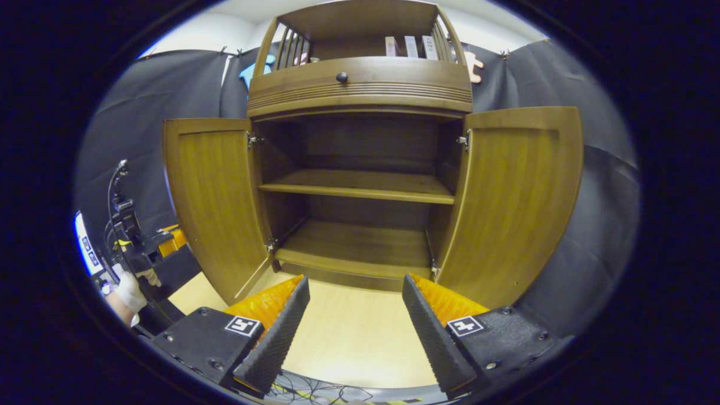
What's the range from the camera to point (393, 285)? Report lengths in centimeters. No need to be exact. 59 centimetres
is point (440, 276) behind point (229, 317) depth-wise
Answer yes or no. yes
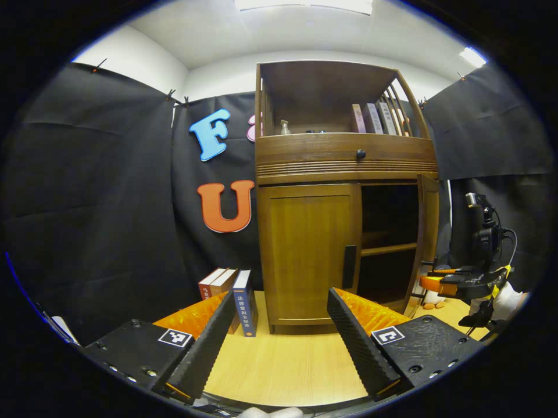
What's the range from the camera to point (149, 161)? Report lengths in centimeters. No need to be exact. 73 centimetres
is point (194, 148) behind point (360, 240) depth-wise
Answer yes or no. yes
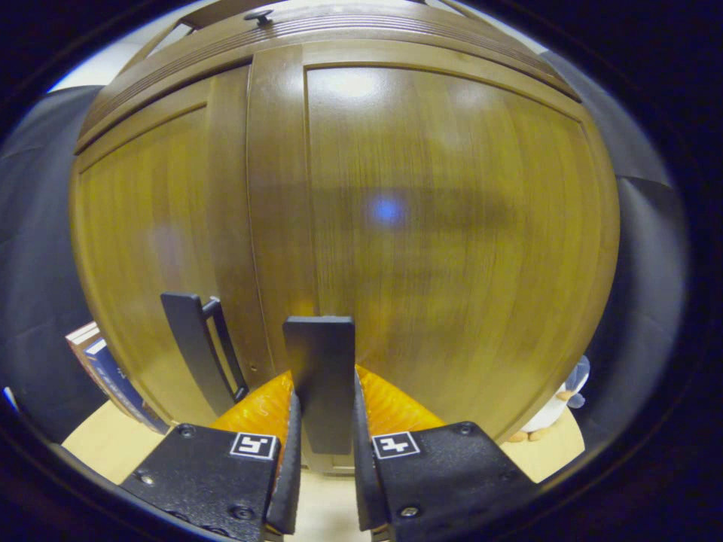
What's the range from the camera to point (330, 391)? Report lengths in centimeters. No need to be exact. 10 centimetres
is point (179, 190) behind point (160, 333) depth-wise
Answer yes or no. no
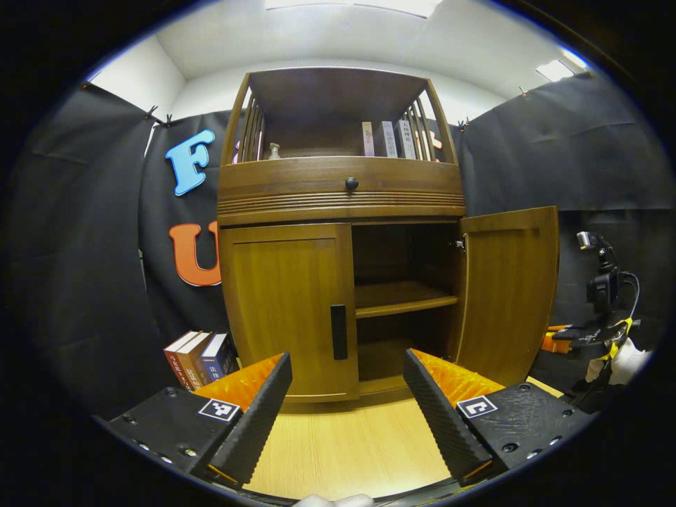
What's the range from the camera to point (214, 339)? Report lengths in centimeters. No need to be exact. 51 centimetres
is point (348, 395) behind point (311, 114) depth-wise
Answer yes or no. no
